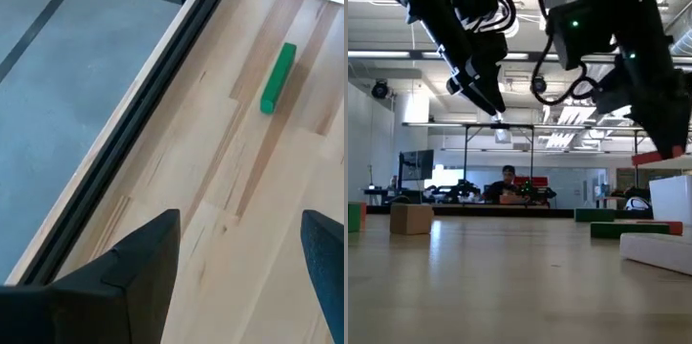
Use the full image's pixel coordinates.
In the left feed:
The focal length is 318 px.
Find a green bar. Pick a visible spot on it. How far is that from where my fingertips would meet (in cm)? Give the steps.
Where the fingertips would meet: pixel (246, 226), depth ~ 11.0 cm
Green bar: pixel (279, 77), depth ~ 32.9 cm
Forward = object depth - fingertip depth = 32.9 - 11.0 = 21.9 cm
Right of the fingertips ~ 5.4 cm
Down from the fingertips ~ -11.6 cm
Total distance = sqrt(forward**2 + right**2 + down**2) = sqrt(21.9**2 + 5.4**2 + (-11.6)**2) = 25.4 cm
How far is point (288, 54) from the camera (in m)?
0.337
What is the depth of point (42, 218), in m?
1.293
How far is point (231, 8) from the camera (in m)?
0.400
